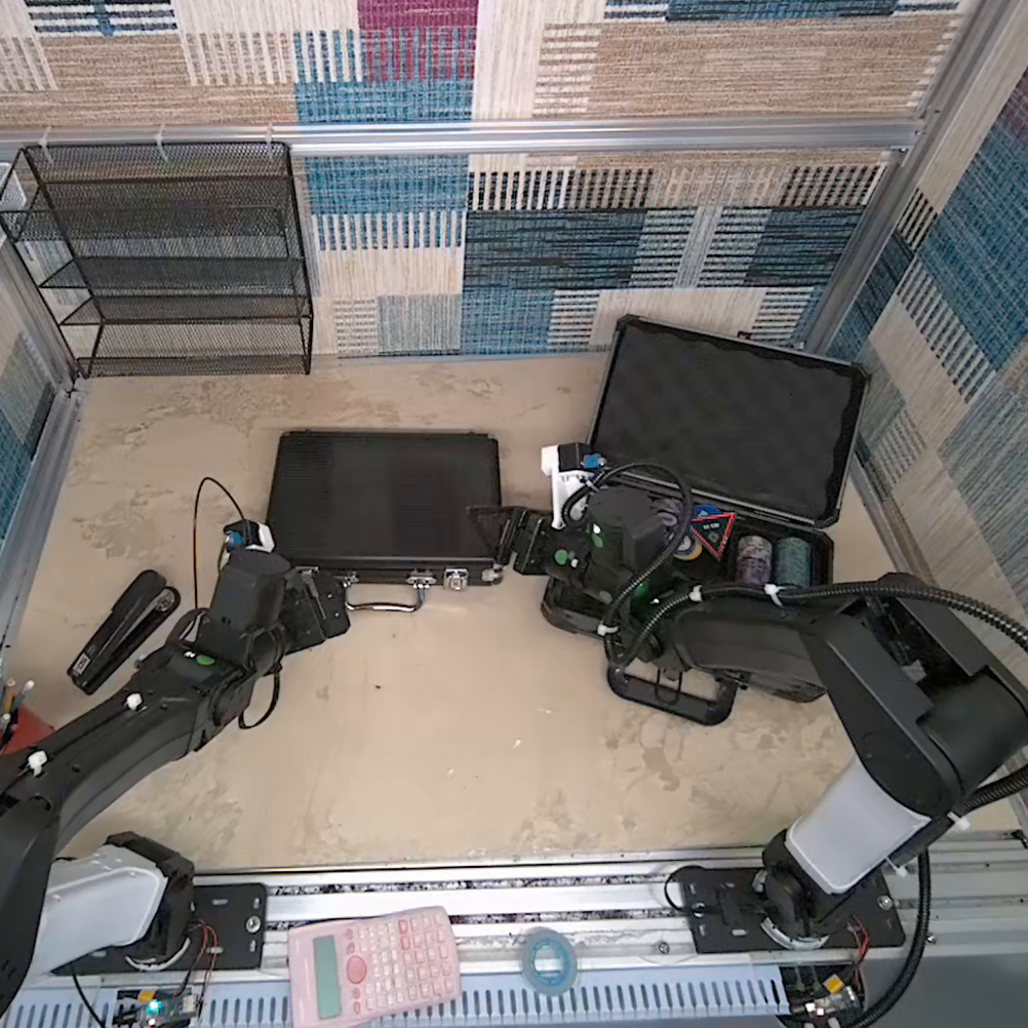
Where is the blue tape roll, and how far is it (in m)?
(535, 942), 0.731 m
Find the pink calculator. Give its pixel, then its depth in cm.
(360, 973), 71.2 cm
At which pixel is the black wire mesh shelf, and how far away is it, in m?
(153, 258), 1.118 m
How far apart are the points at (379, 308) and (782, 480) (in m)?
0.614
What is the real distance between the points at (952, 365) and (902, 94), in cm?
33.4
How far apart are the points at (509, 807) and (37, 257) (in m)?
0.946
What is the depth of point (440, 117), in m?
0.959
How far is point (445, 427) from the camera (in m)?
1.153
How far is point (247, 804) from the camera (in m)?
0.817
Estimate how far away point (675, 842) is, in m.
0.801
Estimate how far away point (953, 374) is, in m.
0.946
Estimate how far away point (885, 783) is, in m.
0.498
